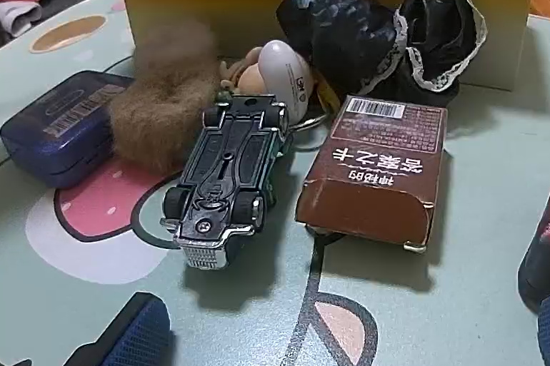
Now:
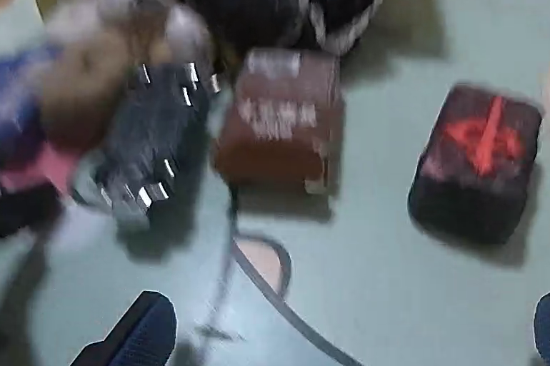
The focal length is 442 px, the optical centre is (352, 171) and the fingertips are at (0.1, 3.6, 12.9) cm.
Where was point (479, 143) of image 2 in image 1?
out of view
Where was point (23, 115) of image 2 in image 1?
[95, 137]
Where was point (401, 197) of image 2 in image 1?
[511, 268]
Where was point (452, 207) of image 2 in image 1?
out of view
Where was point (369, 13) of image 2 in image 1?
[471, 55]
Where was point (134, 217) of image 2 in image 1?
[207, 251]
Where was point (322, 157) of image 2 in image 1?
[427, 211]
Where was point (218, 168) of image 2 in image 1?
[303, 215]
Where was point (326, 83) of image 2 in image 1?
[433, 131]
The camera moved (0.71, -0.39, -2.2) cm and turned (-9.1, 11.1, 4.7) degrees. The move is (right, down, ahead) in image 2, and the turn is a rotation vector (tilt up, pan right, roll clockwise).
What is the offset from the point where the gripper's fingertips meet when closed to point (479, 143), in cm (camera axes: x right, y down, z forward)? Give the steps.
Same point in image 1: out of view, so can't triangulate
Depth by eye ≈ 14.8 cm
Right of the camera ≈ 4.4 cm
Down from the camera ≈ -1.0 cm
From the fingertips = (right, down, depth) - fingertips = (4.4, -1.0, 14.8) - (0.1, 3.6, 12.9) = (4.3, -4.6, 1.9) cm
Between the fingers? no
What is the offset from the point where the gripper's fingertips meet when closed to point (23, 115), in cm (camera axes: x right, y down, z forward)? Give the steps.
Same point in image 1: (95, 137)
Lens distortion: too large to triangulate
Depth by eye ≈ 15.9 cm
Right of the camera ≈ -15.0 cm
Down from the camera ≈ -2.6 cm
From the fingertips = (right, down, depth) - fingertips = (-15.0, -2.6, 15.9) - (0.1, 3.6, 12.9) = (-15.1, -6.2, 3.0) cm
Between the fingers? no
